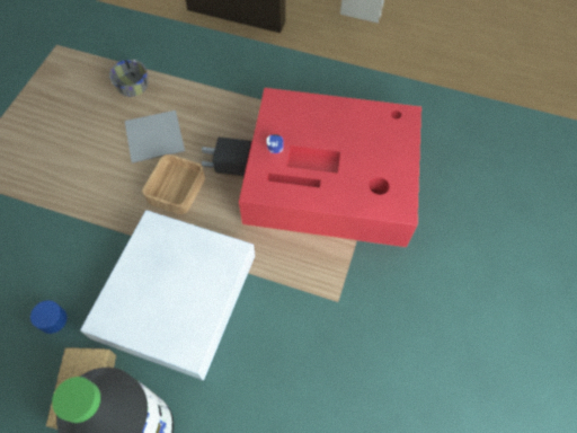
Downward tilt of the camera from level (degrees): 62
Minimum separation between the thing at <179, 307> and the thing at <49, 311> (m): 0.04
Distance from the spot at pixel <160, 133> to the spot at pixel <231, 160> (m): 0.13
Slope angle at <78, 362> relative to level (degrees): 0
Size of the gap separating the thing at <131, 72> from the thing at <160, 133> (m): 0.04
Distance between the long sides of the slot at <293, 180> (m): 0.01
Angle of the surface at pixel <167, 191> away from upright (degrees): 90
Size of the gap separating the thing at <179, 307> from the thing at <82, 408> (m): 0.03
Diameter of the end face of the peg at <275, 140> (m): 0.02
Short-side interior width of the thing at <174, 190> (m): 0.05
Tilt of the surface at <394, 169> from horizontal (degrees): 0
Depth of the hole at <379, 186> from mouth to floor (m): 0.03
